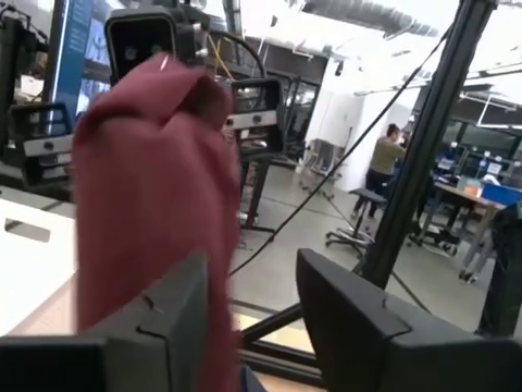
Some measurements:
- the cloth at (152, 156) vertical misalignment, end effector frame (m; count up as positive): +0.028
- gripper lateral delta to the cloth at (152, 156) (m; positive means right): -0.032
- axial distance tip to the cloth at (152, 156) (m): 0.023
